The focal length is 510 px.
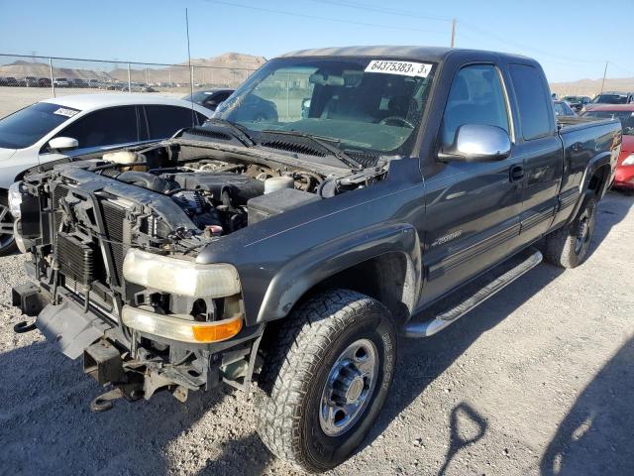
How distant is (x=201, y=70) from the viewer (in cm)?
2600

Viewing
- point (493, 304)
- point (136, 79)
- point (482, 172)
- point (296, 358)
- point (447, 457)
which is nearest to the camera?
point (296, 358)

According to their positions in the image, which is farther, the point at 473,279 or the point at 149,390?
the point at 473,279

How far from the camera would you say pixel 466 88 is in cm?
333

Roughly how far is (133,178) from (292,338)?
1348 mm

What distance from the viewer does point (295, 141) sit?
3.18 metres

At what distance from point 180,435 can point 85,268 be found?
1060 millimetres

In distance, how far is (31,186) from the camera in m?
2.95

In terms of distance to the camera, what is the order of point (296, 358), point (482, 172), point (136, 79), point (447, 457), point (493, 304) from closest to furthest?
point (296, 358), point (447, 457), point (482, 172), point (493, 304), point (136, 79)

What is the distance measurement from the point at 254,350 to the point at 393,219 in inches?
38.9

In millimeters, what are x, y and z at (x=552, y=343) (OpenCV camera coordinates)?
(1854, 831, 4004)

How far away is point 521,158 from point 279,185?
1.95 meters

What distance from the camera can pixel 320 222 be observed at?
2.29m

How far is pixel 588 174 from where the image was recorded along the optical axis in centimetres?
512

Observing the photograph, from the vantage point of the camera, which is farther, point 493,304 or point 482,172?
point 493,304

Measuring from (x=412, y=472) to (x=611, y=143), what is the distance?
4.74 metres

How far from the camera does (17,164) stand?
17.4 feet

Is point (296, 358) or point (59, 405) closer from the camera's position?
point (296, 358)

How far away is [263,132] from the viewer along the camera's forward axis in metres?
3.43

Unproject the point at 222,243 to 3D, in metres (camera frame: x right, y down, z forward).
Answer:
(-0.38, 0.02, 2.06)

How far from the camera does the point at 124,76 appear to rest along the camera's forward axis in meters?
18.9

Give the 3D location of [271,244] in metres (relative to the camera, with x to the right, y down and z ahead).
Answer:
(-0.19, 0.03, 2.12)

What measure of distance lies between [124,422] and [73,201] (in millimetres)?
1286
